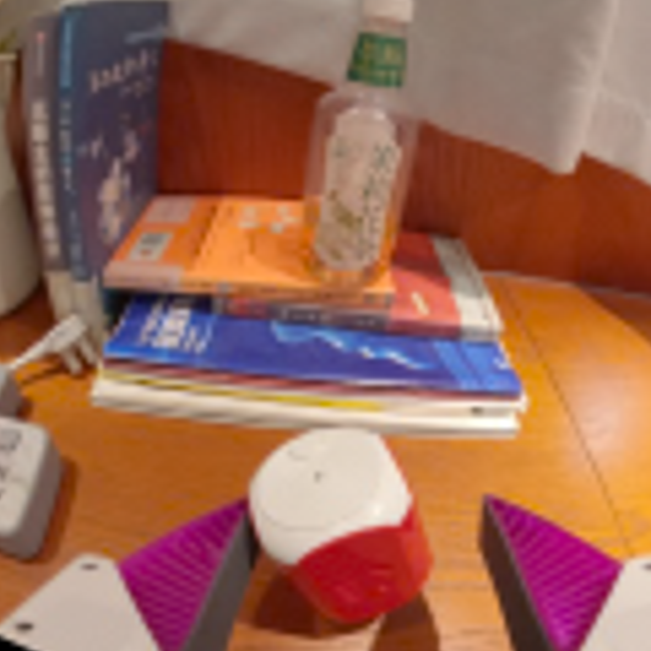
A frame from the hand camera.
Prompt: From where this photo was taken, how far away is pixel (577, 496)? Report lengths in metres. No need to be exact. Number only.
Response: 0.27

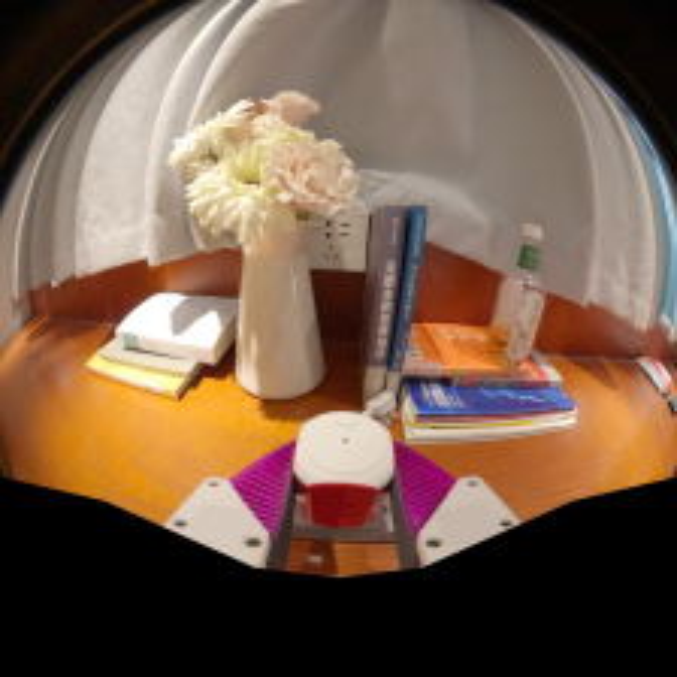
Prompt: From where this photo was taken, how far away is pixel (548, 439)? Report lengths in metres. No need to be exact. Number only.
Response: 0.25

